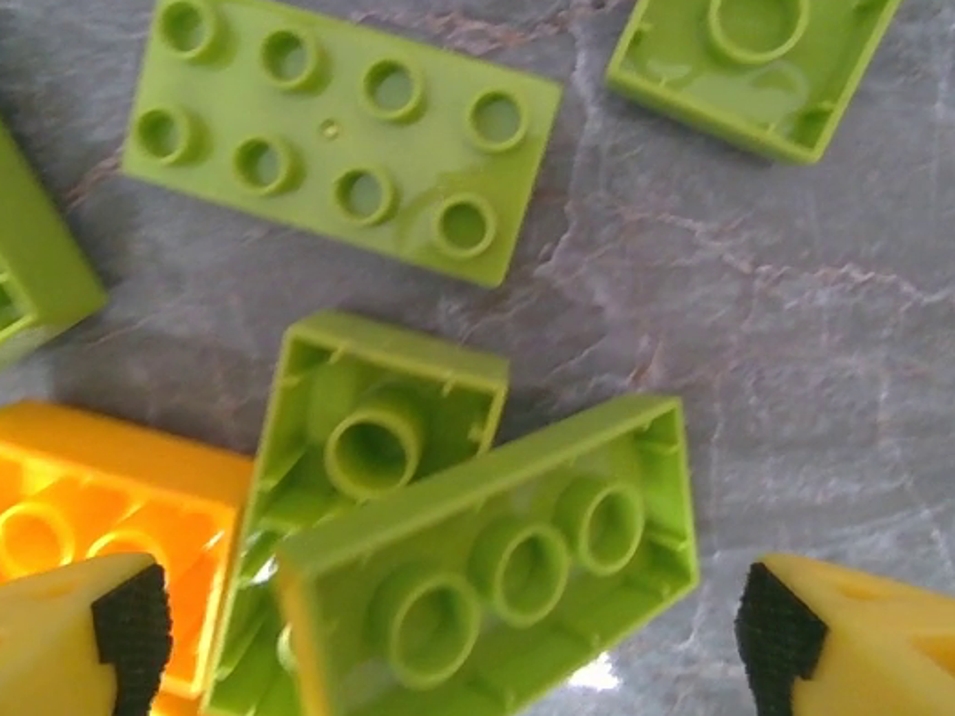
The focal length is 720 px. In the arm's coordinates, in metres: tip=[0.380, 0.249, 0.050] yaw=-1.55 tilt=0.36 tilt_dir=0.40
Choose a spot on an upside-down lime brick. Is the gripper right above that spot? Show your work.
Upside-down lime brick: pixel (490, 579)
Where the gripper would land: (453, 585)
Offset right in the picture ≈ 0.005 m
Offset up in the picture ≈ 0.002 m
Picture right, in the arm's axes = (cos(yaw), sin(yaw)) = (cos(-1.55), sin(-1.55)) = (0.021, -1.000)
Picture up, in the arm's axes = (-sin(yaw), cos(yaw)) = (1.000, 0.021)
Move = offset right × picture right + offset up × picture up = 0.005 × (0.021, -1.000) + 0.002 × (1.000, 0.021) = (0.002, -0.005) m
Goal = tip + move = (0.380, 0.249) + (0.002, -0.005) = (0.382, 0.244) m
Length of the move = √(0.002² + (-0.005)²) = 0.005 m
Lined up (within 0.02 m)? 0.005 < 0.02, so yes
